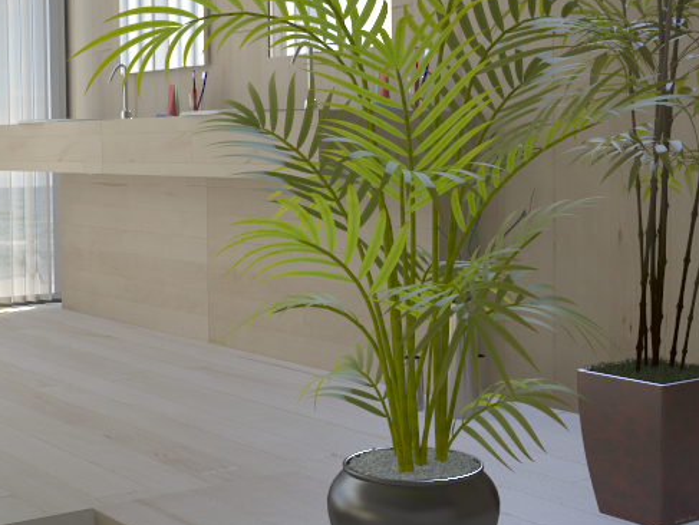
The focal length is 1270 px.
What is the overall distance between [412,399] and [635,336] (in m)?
1.34

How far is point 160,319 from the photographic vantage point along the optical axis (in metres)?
4.69

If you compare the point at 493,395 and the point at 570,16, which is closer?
the point at 493,395

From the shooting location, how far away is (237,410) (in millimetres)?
3301

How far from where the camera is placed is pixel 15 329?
4.78m

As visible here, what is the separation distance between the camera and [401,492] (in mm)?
1823

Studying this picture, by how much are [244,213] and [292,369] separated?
1.94 ft

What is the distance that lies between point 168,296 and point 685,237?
2212 millimetres

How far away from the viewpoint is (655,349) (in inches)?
93.3

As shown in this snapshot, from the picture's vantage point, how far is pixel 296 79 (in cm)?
414

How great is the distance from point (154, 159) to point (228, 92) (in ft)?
2.34

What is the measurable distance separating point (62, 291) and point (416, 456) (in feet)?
12.1

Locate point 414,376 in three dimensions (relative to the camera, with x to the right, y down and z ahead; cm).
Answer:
(9, 17, 189)

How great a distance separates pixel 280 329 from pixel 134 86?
1.48 metres

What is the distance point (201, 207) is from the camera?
4.41 meters

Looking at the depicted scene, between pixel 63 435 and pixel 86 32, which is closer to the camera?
pixel 63 435

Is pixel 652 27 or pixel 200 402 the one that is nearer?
pixel 652 27

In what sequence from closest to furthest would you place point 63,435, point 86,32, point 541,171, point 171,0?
point 63,435 < point 541,171 < point 171,0 < point 86,32

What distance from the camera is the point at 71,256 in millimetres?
5275

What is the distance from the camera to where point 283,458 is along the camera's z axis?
2.81 m

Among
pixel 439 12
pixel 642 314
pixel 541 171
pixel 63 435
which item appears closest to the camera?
pixel 439 12

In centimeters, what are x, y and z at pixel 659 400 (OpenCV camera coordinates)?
(53, 24, 223)

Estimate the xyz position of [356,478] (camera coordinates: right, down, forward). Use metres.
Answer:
(0.01, 0.31, 1.87)
